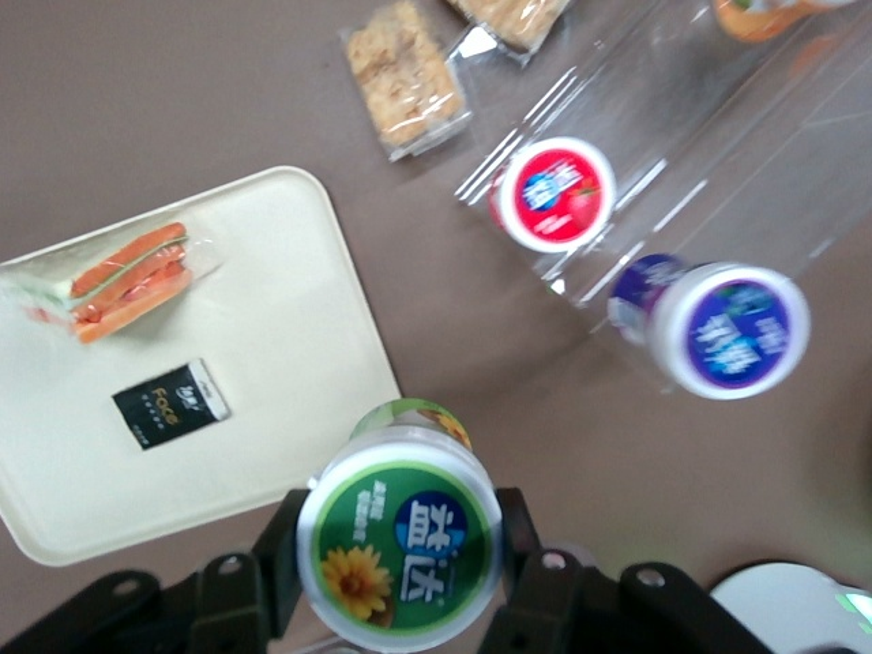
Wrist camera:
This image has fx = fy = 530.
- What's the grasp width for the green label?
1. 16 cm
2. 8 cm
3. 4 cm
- 3
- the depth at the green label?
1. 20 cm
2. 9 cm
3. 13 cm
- 3
